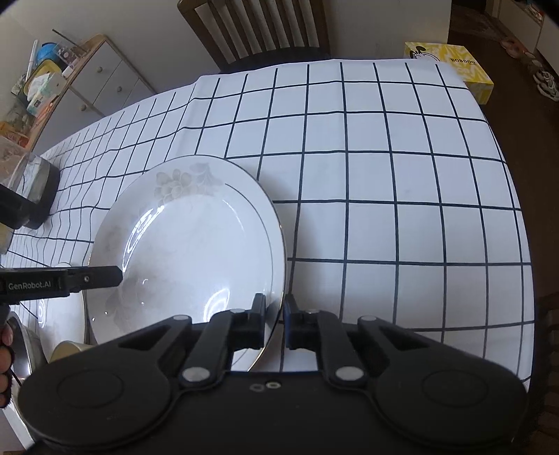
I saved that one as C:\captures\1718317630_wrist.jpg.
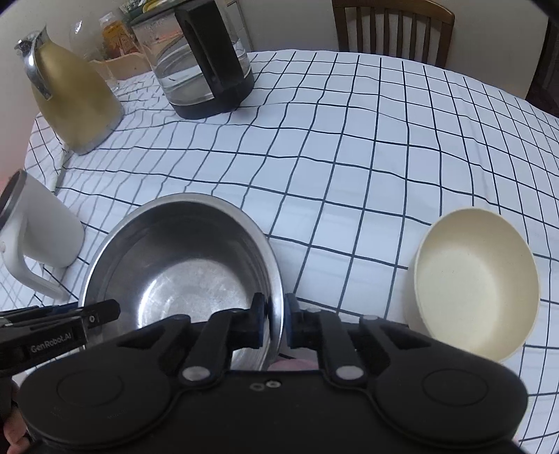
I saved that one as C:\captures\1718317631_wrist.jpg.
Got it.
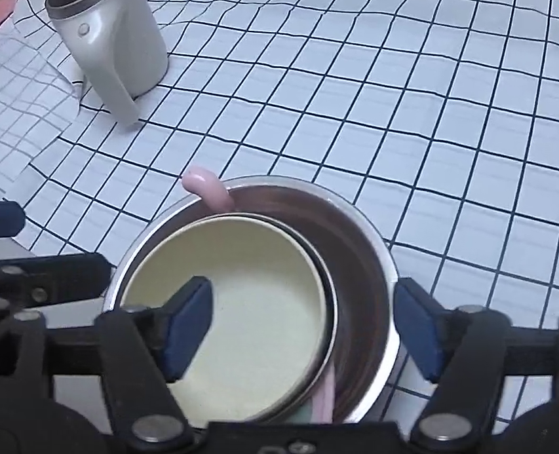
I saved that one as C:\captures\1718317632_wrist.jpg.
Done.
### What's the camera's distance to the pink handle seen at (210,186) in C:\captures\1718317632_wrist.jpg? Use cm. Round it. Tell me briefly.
Around 29 cm.

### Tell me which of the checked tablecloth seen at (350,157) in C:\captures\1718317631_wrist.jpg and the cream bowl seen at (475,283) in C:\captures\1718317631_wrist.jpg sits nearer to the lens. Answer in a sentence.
The cream bowl is in front.

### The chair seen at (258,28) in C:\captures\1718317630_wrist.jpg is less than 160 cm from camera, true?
yes

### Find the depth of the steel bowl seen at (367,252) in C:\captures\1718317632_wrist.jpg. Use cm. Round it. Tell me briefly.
Around 29 cm.

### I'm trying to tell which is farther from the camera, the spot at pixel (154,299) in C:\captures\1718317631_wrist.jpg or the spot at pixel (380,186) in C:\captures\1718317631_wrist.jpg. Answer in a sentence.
The spot at pixel (380,186) in C:\captures\1718317631_wrist.jpg, it's more distant.

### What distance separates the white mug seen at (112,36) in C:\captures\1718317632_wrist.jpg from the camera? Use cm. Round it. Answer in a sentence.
It's roughly 40 cm from the lens.

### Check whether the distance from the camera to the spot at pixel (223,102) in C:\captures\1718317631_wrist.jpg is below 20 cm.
no

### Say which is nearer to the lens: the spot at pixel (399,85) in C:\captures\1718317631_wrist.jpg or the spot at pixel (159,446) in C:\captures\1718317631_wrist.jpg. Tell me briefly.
the spot at pixel (159,446) in C:\captures\1718317631_wrist.jpg

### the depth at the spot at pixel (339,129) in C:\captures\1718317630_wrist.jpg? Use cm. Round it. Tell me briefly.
22 cm from the camera.

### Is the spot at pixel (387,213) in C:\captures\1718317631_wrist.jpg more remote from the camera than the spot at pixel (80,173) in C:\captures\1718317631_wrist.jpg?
no

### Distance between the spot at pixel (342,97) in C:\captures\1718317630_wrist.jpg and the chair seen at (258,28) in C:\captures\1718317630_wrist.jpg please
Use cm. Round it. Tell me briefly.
Approximately 78 cm.

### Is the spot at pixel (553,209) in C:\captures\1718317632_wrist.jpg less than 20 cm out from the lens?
no

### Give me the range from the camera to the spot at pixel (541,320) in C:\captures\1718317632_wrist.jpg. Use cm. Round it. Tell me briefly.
Roughly 28 cm.

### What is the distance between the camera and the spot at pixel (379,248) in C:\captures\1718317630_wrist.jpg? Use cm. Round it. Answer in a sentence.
The camera is 18 cm from the spot at pixel (379,248) in C:\captures\1718317630_wrist.jpg.

